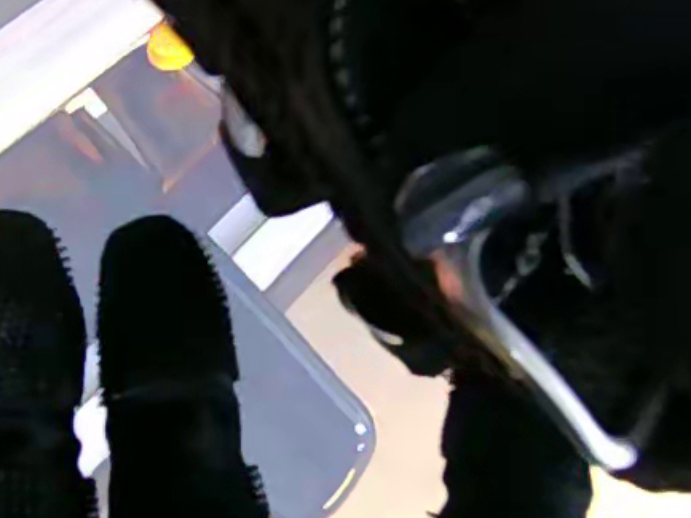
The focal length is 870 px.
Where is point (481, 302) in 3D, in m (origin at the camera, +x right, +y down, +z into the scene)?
(0.015, 0.005, 0.109)

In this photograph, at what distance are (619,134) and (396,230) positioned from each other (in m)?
0.025

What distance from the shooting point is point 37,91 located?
0.447m

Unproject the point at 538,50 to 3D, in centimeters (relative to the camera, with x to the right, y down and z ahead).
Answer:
(2.0, -2.3, 10.2)

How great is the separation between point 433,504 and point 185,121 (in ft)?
0.846

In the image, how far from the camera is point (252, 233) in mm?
490

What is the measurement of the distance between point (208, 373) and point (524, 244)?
4.5cm

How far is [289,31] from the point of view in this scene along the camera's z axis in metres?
0.106

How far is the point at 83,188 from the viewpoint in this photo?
0.444 meters

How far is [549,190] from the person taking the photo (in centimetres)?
10.3

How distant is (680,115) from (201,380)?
0.065 m

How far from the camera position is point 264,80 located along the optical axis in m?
0.111

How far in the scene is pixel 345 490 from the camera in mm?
477

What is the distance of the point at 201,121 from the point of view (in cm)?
49.3

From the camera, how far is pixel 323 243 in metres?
0.514

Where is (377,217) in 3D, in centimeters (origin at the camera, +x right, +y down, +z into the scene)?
(0.3, -0.5, 10.8)
